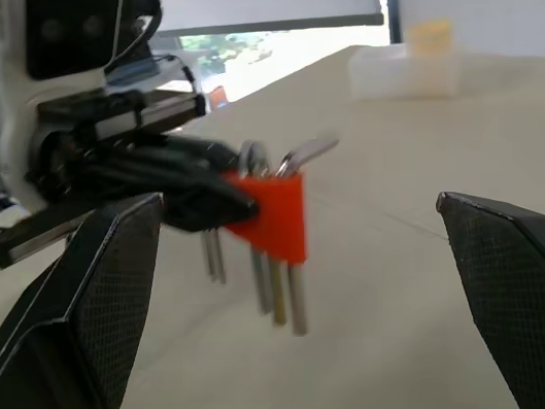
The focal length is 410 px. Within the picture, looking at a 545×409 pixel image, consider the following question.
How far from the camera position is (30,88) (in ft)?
0.50

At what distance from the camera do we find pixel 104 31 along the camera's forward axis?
0.15 metres

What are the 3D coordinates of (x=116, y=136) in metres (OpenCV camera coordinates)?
(-0.063, -0.028, 0.160)

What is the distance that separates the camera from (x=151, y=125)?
175 millimetres

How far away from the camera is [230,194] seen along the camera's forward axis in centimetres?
13.0

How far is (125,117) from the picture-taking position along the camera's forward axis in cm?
16.2

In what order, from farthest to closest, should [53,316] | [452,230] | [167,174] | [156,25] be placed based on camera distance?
[156,25], [167,174], [452,230], [53,316]

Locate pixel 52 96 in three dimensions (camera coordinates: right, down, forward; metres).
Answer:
(-0.091, -0.045, 0.160)

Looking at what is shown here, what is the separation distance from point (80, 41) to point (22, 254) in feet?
0.27

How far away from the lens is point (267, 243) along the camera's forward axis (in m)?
0.14

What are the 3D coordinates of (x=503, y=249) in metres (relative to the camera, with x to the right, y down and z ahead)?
(0.044, 0.009, 0.080)

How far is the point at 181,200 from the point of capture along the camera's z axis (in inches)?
5.51

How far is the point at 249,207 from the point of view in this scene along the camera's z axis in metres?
0.13

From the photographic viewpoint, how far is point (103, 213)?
0.258 feet

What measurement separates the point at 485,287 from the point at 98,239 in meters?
0.08

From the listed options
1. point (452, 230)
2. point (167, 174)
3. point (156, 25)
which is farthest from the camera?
point (156, 25)

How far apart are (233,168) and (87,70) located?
0.08m

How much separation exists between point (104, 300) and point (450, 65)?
597mm

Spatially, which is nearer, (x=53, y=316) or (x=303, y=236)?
(x=53, y=316)

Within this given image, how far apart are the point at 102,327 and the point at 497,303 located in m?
0.07

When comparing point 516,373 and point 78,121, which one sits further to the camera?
point 78,121

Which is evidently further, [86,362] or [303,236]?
[303,236]
